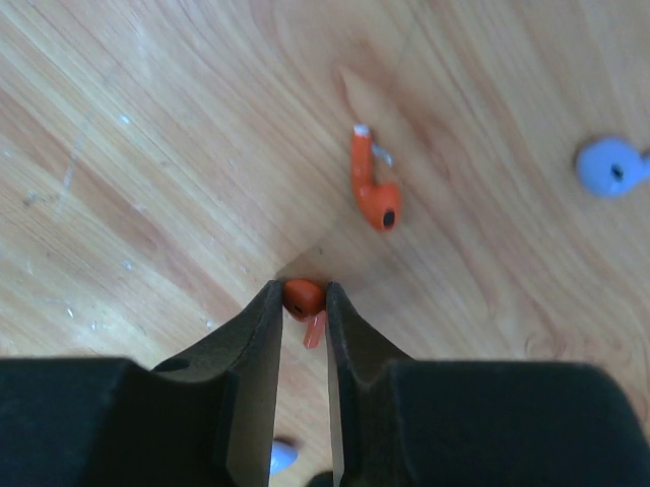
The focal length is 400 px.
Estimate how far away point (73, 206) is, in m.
0.139
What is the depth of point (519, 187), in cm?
12.7
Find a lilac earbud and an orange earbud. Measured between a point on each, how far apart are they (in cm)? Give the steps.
Lilac earbud: pixel (610, 166), depth ≈ 11.3 cm
Orange earbud: pixel (378, 200), depth ≈ 11.9 cm
Difference across the image ≈ 6.7 cm
Depth difference = 11.9 - 11.3 = 0.6 cm
Straight-line distance = √(difference across the image² + depth difference²) = √(6.7² + 0.6²) = 6.7 cm
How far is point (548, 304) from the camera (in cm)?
15.0
